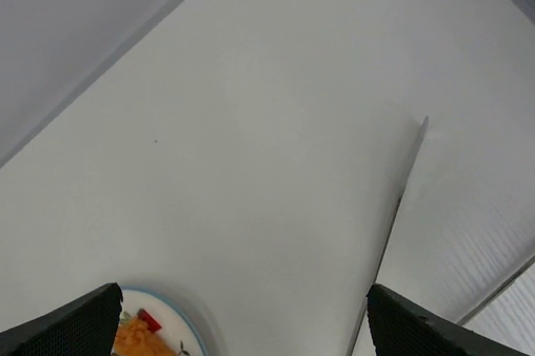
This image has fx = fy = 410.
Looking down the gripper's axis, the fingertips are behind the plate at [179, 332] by 4.6 in.
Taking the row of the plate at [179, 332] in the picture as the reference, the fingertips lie above it.
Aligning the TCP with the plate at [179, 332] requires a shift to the left.
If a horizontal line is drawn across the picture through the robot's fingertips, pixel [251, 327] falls below it.
